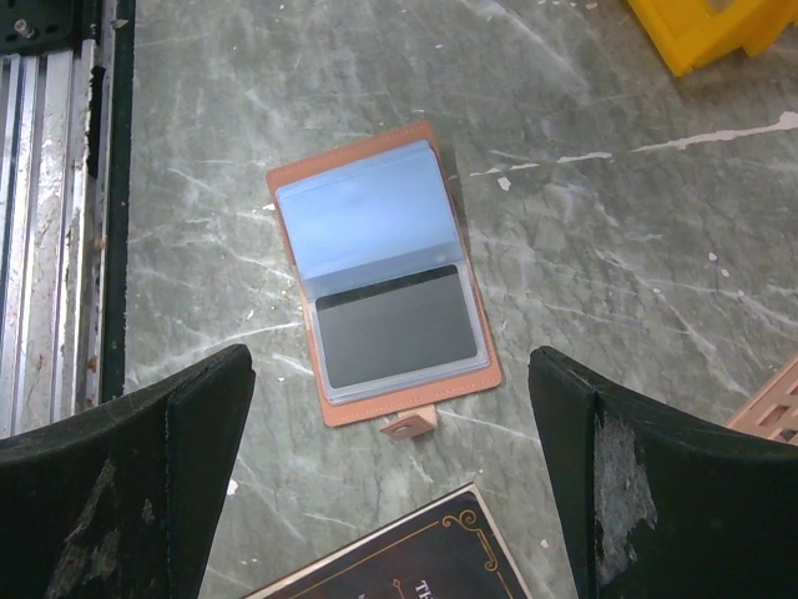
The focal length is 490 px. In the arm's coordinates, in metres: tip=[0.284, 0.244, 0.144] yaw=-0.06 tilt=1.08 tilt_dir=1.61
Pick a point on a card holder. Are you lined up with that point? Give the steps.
Card holder: at (400, 340)
Going straight down, the gripper lands at: (442, 369)
Gap right in the image: about -0.023 m
Gap up in the image: about 0.017 m
Image right, in the arm's axes = (cos(yaw), sin(yaw)) = (cos(-0.06), sin(-0.06)) = (0.998, -0.060)
Image up, in the arm's axes = (-sin(yaw), cos(yaw)) = (0.060, 0.998)
Move = gap right * image right + gap up * image up = -0.023 * (0.998, -0.060) + 0.017 * (0.060, 0.998) = (-0.022, 0.018) m
Goal = tip + move = (0.284, 0.244) + (-0.022, 0.018) = (0.262, 0.262) m
Length of the move = sqrt((-0.022)^2 + 0.018^2) = 0.028 m
Lined up (within 0.02 m)? 0.028 >= 0.02, so no
